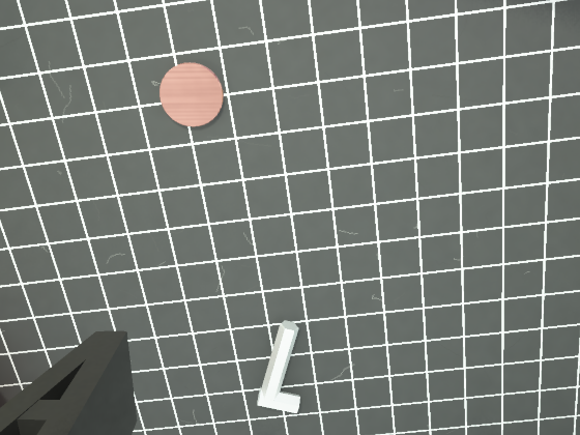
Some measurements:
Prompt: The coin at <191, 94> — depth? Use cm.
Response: 17

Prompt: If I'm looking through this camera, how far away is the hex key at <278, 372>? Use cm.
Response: 21

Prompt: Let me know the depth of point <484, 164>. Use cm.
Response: 18

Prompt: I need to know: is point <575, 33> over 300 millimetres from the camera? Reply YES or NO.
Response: NO

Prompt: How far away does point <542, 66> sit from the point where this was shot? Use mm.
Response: 170

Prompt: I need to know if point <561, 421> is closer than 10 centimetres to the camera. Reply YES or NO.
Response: NO

